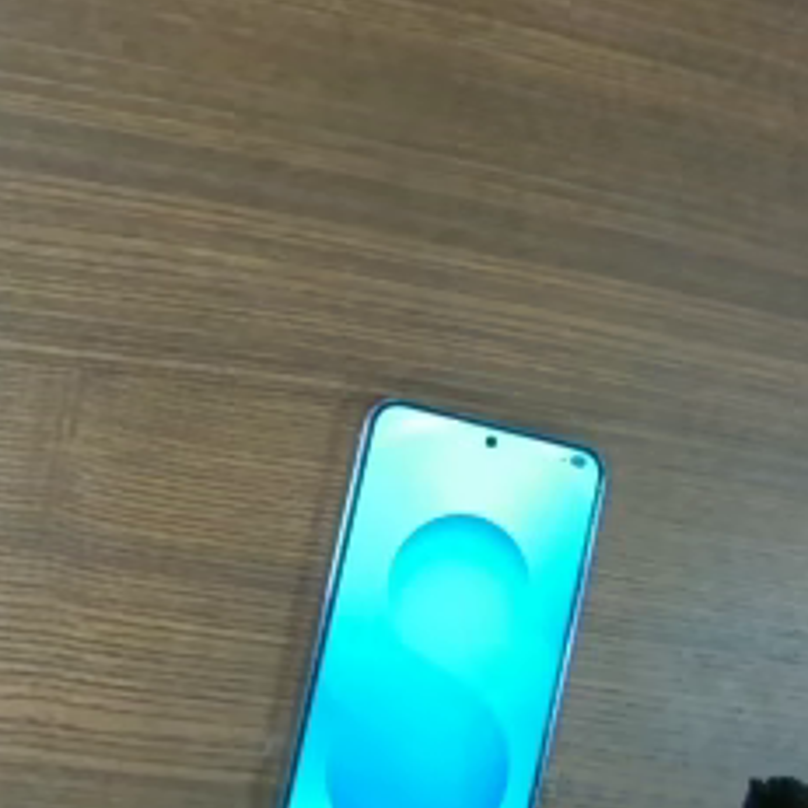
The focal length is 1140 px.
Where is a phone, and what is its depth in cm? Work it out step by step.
Pixel: (480, 498)
Edges: (317, 664), (552, 717)
Apparent size = √((552 − 317)² + (717 − 664)²) = 241 px
Physical size ≈ 6.8 cm
Distance = focal length × physical size ÷ apparent size = 1140 × 6.8 ÷ 241 = 32.2 cm
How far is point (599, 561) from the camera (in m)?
0.326
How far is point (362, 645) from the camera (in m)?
0.305
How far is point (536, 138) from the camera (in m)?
0.326
